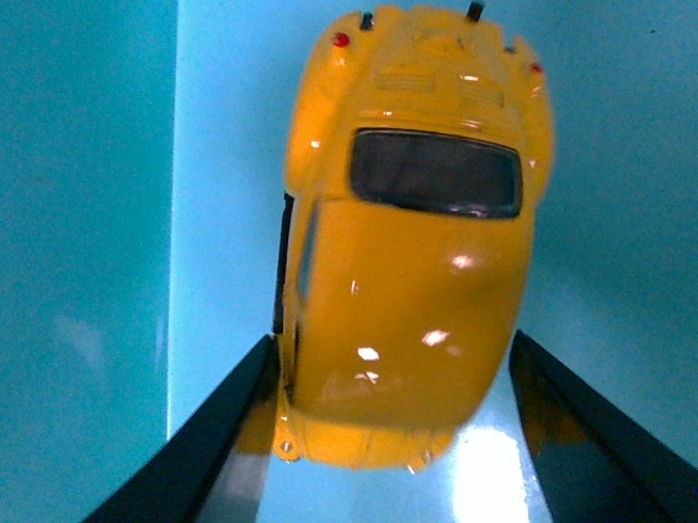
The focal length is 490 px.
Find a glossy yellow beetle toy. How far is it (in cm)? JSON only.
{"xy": [410, 241], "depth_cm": 7.7}
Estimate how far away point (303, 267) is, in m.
0.08
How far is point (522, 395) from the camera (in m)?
0.09
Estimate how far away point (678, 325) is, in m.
0.13
